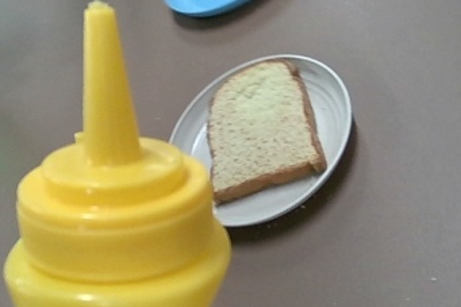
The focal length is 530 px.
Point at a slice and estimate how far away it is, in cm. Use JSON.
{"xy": [264, 139], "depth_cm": 50.8}
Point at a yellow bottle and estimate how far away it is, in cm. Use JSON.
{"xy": [119, 260], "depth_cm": 8.6}
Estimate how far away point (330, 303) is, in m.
0.418
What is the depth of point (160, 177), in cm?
9.1
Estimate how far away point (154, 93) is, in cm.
67.4
